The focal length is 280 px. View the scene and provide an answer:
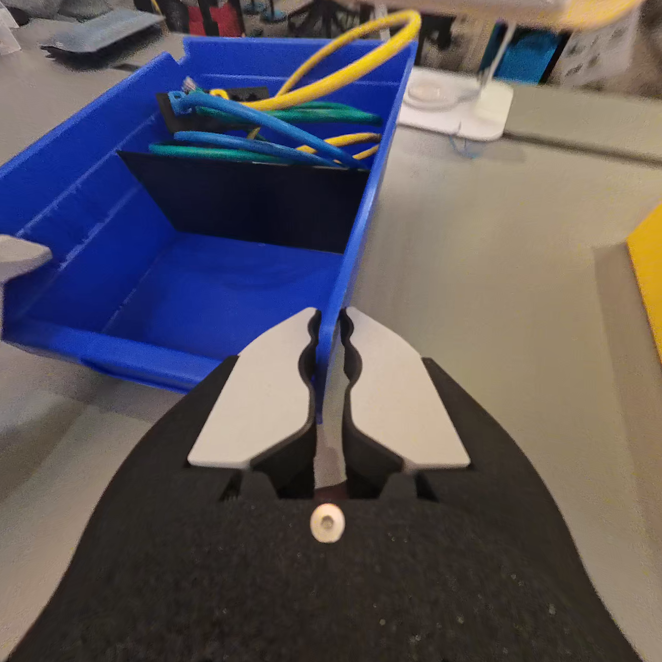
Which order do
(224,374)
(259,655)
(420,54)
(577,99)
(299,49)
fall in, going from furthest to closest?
(420,54), (577,99), (299,49), (224,374), (259,655)

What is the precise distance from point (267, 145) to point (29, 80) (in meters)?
0.608

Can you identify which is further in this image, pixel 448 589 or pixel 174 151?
pixel 174 151

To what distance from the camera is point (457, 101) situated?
0.398 m

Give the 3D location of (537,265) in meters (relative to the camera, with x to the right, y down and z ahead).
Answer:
(0.193, -0.062, 0.260)

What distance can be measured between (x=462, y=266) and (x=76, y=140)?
311 mm

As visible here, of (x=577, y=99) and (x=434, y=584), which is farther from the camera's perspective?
(x=577, y=99)

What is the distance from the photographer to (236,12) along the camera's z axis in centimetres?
189.8

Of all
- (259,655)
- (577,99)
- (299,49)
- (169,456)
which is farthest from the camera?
(577,99)

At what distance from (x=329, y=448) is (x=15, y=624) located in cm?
18.2

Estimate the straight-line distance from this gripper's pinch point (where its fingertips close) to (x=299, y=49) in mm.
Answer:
249

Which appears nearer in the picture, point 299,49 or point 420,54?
point 299,49

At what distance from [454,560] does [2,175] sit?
0.266m

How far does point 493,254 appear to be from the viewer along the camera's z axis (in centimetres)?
26.7

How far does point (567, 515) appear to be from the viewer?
0.165 m

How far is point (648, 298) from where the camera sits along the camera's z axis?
0.764 feet

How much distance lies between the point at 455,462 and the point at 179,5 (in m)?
1.593

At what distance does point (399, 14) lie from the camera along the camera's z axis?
0.593 feet

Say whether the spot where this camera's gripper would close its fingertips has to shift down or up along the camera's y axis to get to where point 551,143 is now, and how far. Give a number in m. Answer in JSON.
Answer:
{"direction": "up", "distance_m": 0.234}

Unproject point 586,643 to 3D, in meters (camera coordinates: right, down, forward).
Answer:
(0.035, 0.042, 0.038)

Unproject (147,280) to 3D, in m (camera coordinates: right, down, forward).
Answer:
(-0.160, -0.044, 0.242)

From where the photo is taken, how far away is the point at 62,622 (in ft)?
0.135

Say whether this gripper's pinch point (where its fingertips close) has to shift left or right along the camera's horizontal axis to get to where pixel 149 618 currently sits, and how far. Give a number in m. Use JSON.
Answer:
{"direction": "left", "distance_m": 0.025}

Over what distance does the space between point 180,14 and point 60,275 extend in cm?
139.3

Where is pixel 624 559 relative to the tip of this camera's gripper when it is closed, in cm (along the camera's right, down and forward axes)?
(16.5, 13.8, 1.2)

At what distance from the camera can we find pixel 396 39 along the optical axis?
152mm

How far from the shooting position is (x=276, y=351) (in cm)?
9.7
